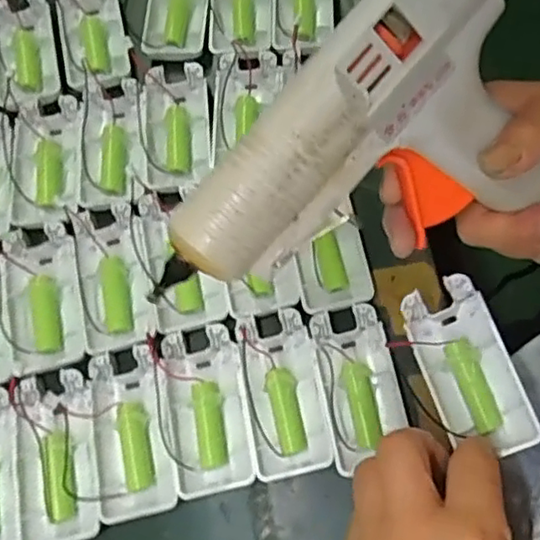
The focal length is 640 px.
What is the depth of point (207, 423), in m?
0.381
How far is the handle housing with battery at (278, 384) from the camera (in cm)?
39.2
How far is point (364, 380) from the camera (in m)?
0.378
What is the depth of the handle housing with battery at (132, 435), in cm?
38.4
